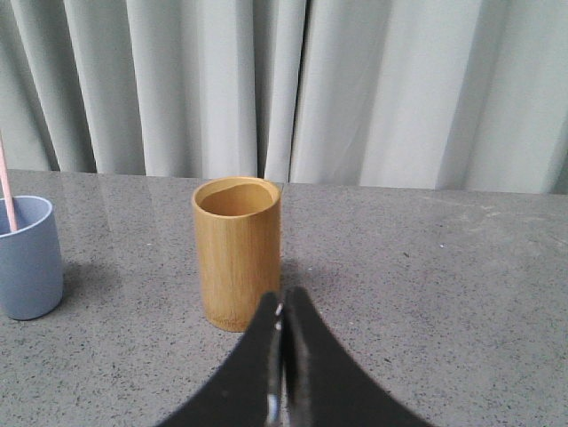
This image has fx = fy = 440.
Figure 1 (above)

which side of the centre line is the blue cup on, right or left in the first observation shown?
left
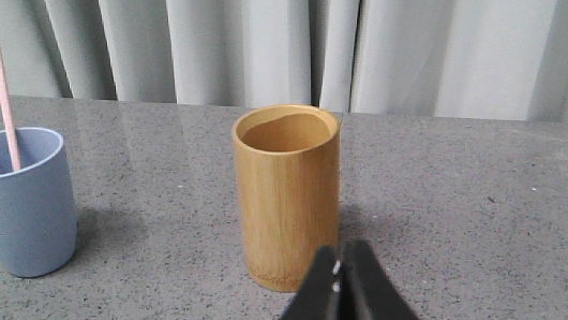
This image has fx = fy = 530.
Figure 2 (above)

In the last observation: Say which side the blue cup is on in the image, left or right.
left
